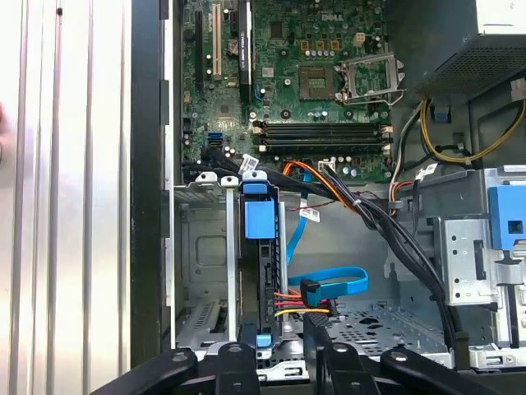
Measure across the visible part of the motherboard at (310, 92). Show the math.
Real size ≈ 24.1 cm
Endpoints: (184, 92), (395, 92)
Size in the image = 395 − 184 = 211 px
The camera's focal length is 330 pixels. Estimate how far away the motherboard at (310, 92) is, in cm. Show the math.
Depth = focal length × real size / size in the image = 330 × 24.1 / 211 = 37.7 cm
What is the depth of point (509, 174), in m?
0.24
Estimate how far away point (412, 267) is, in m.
0.27
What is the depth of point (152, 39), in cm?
22.0
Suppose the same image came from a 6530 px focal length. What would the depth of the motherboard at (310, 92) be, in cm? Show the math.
Depth = focal length × real size / size in the image = 6530 × 24.1 / 211 = 745.8 cm
